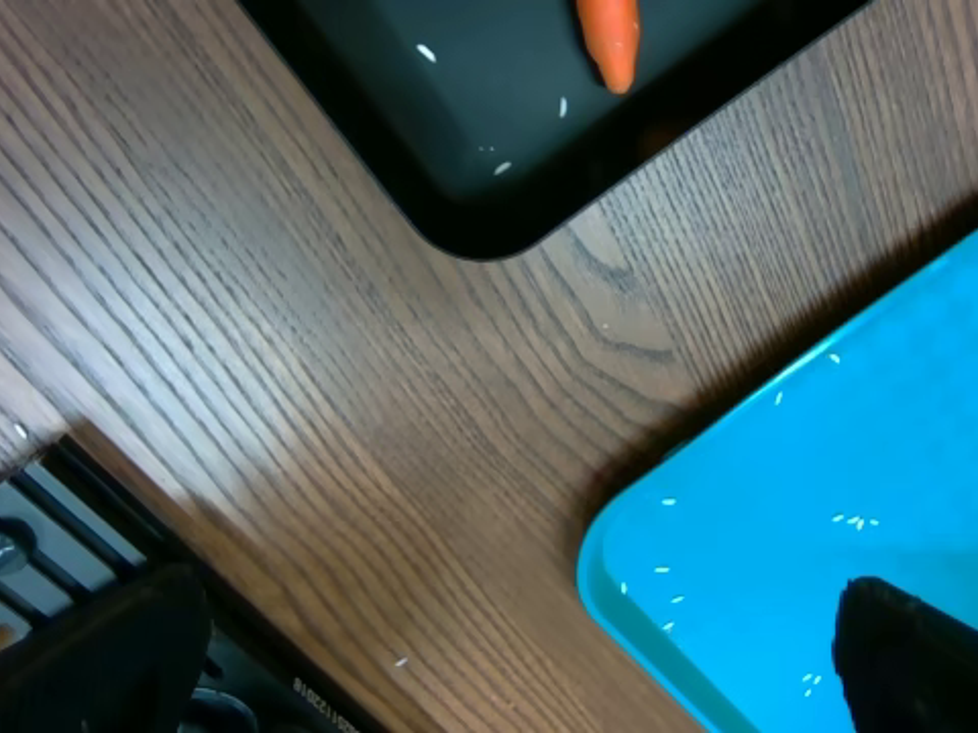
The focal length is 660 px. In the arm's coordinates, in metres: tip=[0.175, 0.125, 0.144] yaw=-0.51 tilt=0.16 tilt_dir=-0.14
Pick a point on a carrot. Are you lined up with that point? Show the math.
Carrot: at (612, 37)
Spot straight below the gripper: (458, 295)
Gap right in the picture ≈ 0.047 m
Gap up in the picture ≈ 0.082 m
Picture right, in the arm's axes = (cos(yaw), sin(yaw)) = (cos(-0.51), sin(-0.51)) = (0.873, -0.488)
Picture up, in the arm's axes = (-sin(yaw), cos(yaw)) = (0.488, 0.873)
Move = gap right × picture right + gap up × picture up = 0.047 × (0.873, -0.488) + 0.082 × (0.488, 0.873) = (0.081, 0.049) m
New position = tip + move = (0.175, 0.125) + (0.081, 0.049) = (0.256, 0.174) m
Distance to move = √(0.081² + 0.049²) = 0.095 m
Lined up (within 0.02 m)? 0.095 ≥ 0.02, so no
